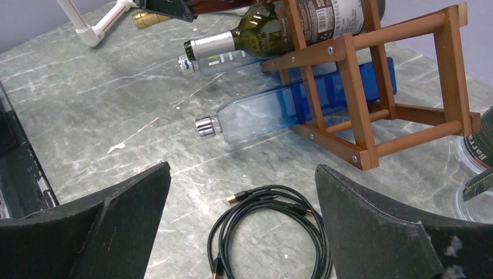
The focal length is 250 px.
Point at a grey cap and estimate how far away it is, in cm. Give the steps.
Pixel: (204, 125)
Edges: (202, 117), (207, 135)
Apparent size = sqrt((207 - 202)**2 + (135 - 117)**2) = 19 px
Physical size ~ 2.7 cm
Distance = focal length * physical size / apparent size = 250 * 2.7 / 19 = 35.5 cm
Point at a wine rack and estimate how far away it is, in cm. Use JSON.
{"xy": [452, 120], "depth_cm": 25.4}
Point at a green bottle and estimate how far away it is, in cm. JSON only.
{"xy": [331, 17], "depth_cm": 34.5}
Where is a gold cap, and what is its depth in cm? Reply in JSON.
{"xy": [146, 18], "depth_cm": 43.8}
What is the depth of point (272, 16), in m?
0.347
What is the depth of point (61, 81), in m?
0.577
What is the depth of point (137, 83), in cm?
55.0
